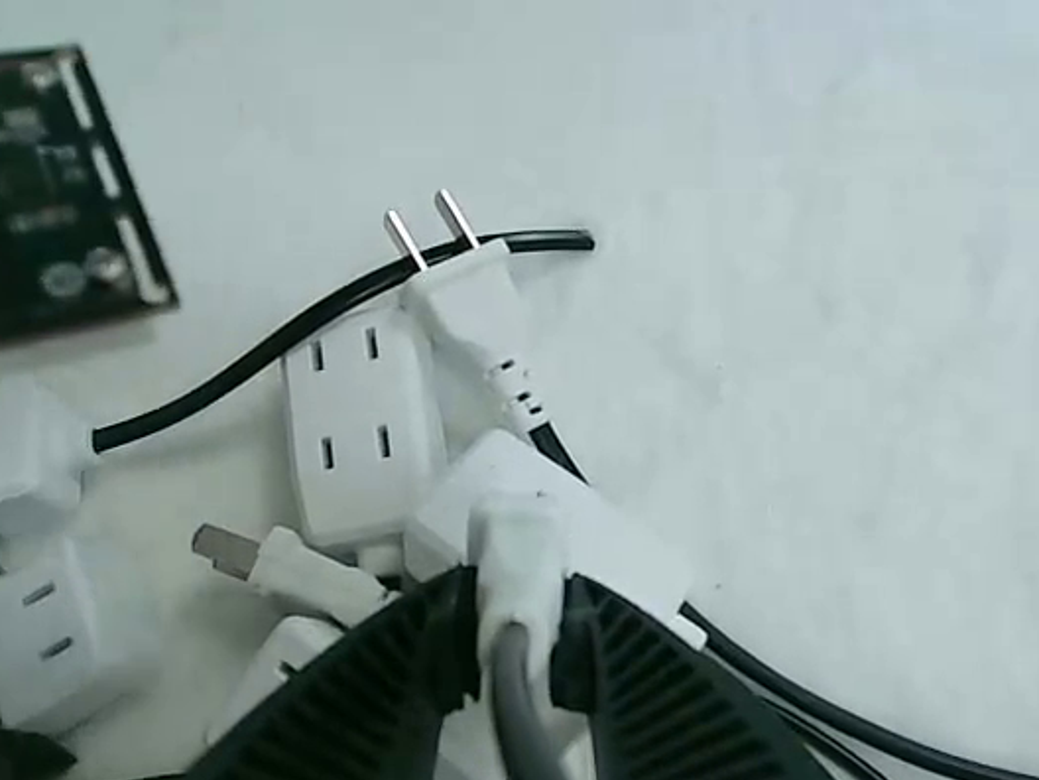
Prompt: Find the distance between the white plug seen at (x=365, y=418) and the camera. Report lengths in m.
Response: 0.182 m

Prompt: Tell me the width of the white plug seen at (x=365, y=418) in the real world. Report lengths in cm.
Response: 3.1 cm

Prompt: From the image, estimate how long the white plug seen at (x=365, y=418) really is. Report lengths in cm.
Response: 5.5 cm

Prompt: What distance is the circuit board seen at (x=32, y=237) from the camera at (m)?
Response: 0.216 m

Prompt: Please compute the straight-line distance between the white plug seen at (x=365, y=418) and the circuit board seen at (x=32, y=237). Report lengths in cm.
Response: 10.5 cm

